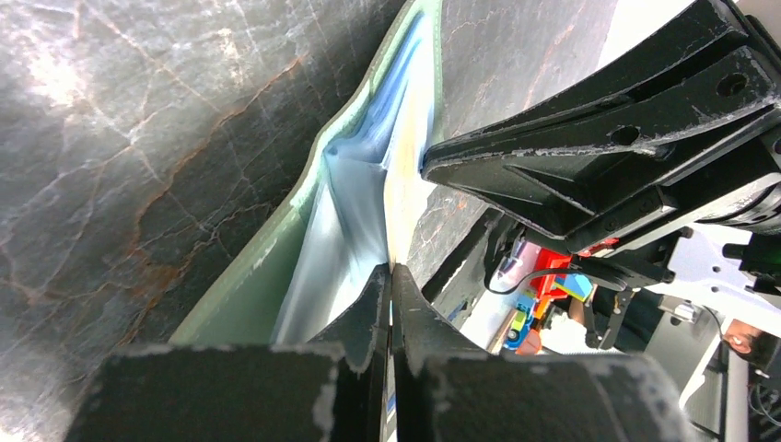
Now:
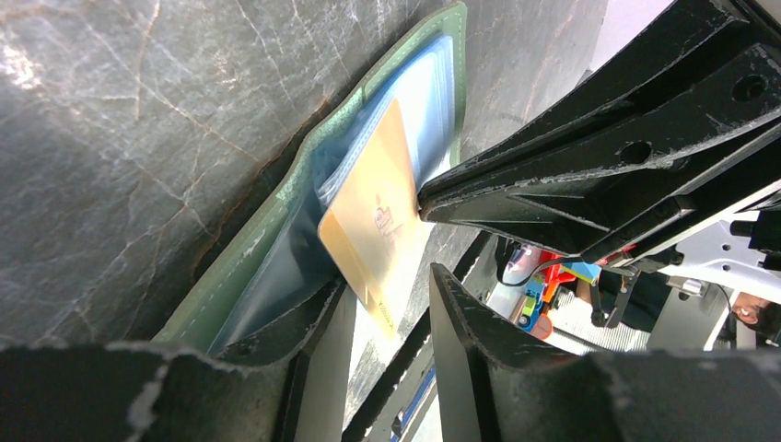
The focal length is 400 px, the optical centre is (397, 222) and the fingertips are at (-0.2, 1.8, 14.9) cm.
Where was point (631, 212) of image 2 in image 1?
[616, 197]
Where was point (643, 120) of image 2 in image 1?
[636, 107]
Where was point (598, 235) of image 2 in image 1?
[583, 218]
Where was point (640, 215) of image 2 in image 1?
[624, 200]
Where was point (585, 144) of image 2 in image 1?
[581, 124]
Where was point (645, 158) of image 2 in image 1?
[632, 141]
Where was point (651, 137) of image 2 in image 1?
[640, 123]
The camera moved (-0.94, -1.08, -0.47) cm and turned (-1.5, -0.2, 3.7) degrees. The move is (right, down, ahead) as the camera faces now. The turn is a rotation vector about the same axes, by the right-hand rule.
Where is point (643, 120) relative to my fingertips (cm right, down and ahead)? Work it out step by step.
Same point in image 1: (636, 107)
Lens distortion: small
Corrected for the turn = (636, 107) rotated by (1.5, 0.2, -3.7) degrees = (632, 80)
Disparity in y = 80 − 120 = -40 px
Pixels from centre = 80 − 222 = -142 px
Depth = (focal length × move down − pixels from centre × move ahead) ÷ disparity = (400 × (-1.08) − (-142) × (-0.47)) ÷ (-40) = (-432 − 66.74) ÷ (-40) = -498.74 ÷ (-40) = 12.5 cm
Right of the camera = (x − centre x) × depth ÷ focal length = (643 − 397) × 12.5 ÷ 400 = 7.7 cm
Down from the camera = (y − centre y) × depth ÷ focal length = (120 − 222) × 12.5 ÷ 400 = -3.2 cm
Offset = (right, down, depth) − fingertips = (7.7, -3.2, 12.5) − (-0.2, 1.8, 14.9) = (7.9, -5.0, -2.4) cm
Is that point where the fingertips would close? no
